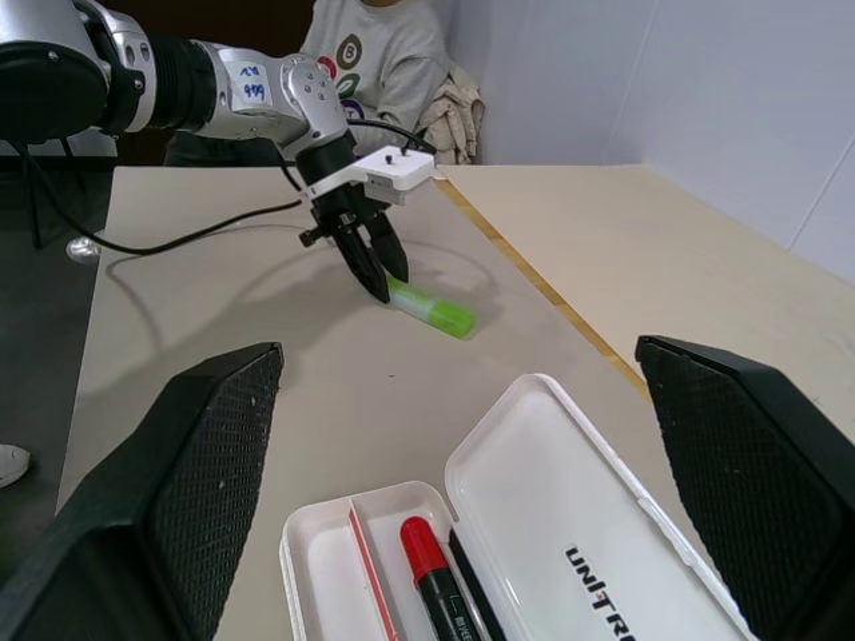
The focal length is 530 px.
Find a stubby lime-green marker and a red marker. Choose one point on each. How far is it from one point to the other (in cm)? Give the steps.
Stubby lime-green marker: at (441, 314), depth: about 43.2 cm
Red marker: at (449, 614), depth: about 24.2 cm
Difference across the image: about 14.2 cm
Depth difference = 43.2 - 24.2 = 19.0 cm
Total distance = sqrt(difference across the image^2 + depth difference^2) = sqrt(14.2^2 + 19.0^2) = 23.7 cm
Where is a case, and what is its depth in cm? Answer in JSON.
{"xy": [575, 553], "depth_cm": 22.3}
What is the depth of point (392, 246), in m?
0.449
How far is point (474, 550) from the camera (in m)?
0.269
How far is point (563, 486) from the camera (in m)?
0.235
